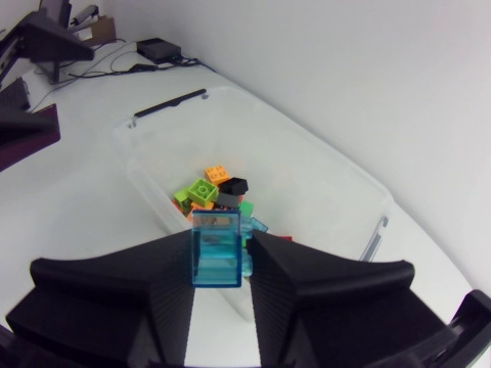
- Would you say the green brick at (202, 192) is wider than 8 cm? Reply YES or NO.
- NO.
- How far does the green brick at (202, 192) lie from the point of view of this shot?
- Roughly 34.5 cm.
